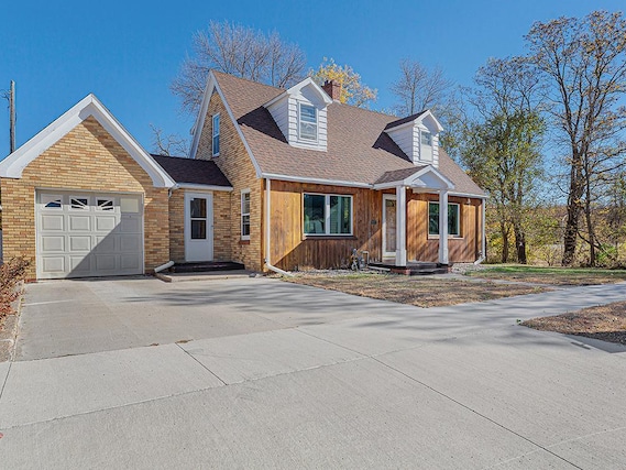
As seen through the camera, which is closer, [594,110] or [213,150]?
[213,150]

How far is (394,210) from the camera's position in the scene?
1565 cm

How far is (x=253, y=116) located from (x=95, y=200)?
5.97 m

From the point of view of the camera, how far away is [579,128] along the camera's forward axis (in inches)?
771

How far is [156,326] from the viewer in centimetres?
590

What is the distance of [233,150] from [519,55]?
16568 millimetres

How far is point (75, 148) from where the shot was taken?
37.0ft

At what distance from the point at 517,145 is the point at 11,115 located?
2813 cm

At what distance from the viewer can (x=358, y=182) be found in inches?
555

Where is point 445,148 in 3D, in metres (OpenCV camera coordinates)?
(8.45, -5.55, 25.28)

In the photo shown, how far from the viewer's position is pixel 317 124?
14775mm

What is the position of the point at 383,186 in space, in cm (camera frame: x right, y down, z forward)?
(251, -172, 1413)

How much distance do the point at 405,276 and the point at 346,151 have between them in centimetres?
563

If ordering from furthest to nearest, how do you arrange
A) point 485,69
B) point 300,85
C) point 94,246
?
point 485,69
point 300,85
point 94,246

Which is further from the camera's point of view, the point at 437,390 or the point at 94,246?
the point at 94,246

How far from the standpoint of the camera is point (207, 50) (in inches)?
1027

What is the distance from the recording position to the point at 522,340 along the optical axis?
5063mm

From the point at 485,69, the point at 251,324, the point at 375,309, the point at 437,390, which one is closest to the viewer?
the point at 437,390

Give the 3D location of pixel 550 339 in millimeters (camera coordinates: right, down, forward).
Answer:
(3081, 1354, 5083)

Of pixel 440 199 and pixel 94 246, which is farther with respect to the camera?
pixel 440 199

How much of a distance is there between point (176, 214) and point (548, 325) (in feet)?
36.9

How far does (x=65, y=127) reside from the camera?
36.3 feet

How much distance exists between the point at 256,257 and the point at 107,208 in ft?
15.1
